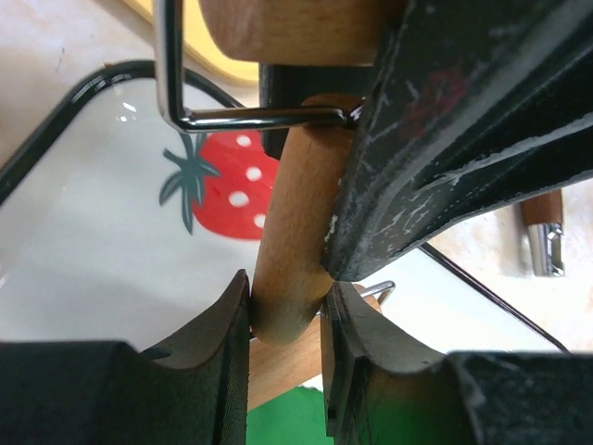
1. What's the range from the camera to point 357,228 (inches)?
2.8 in.
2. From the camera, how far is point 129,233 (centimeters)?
18.4 cm.
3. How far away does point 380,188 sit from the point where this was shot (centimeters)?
6.2 cm.
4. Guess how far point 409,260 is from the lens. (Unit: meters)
0.244 m.
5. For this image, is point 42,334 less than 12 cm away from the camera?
No.
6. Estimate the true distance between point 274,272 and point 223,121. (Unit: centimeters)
4.8 cm.
